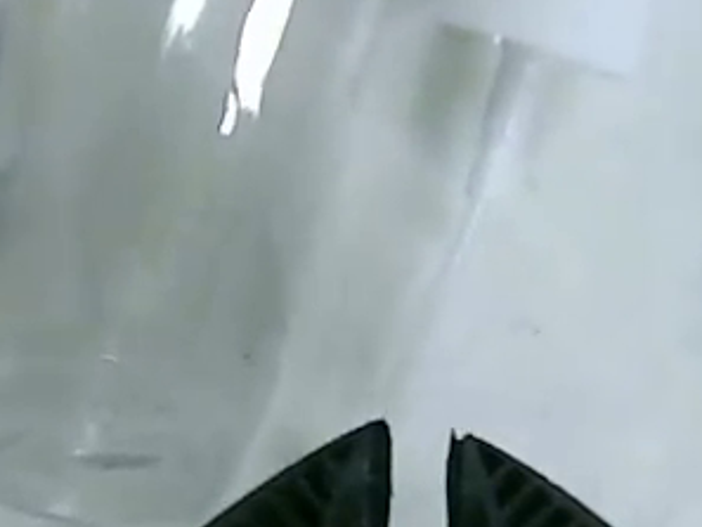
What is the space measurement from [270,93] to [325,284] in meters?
0.03

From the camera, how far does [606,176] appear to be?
0.496ft

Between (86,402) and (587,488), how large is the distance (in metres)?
0.08

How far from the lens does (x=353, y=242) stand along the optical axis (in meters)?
0.16

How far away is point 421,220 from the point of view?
155mm

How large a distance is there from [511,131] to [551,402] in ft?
0.13

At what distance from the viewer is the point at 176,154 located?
0.516 ft

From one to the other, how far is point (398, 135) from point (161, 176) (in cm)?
3.4

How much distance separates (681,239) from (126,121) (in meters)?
0.08

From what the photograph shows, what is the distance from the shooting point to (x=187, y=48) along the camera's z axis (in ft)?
0.51

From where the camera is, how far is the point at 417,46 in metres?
0.15

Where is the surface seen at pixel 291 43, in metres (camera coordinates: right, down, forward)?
(-0.008, -0.030, 0.153)

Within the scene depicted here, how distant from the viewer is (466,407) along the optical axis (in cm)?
15.9

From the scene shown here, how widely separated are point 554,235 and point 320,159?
0.116 ft

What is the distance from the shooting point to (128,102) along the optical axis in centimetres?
15.7

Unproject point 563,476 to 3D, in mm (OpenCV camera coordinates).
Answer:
(32, 33, 159)

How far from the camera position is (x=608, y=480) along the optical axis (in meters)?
0.16

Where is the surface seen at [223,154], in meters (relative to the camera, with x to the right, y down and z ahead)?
(-0.018, -0.015, 0.157)
